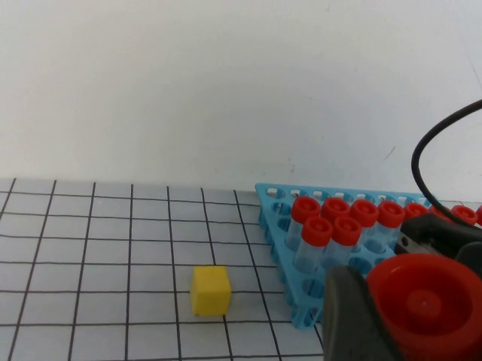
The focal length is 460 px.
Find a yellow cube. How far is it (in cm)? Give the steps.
Pixel: (209, 289)
Edges: (211, 265), (211, 316)
Apparent size = 316 - 265 = 51 px
True size ≈ 5.3 cm
Depth = focal length × true size / apparent size = 460 × 5.3 / 51 = 47.8 cm
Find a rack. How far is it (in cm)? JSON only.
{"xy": [282, 248], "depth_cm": 53.8}
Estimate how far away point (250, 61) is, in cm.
59.7
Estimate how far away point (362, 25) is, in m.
0.596
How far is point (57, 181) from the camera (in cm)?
64.7
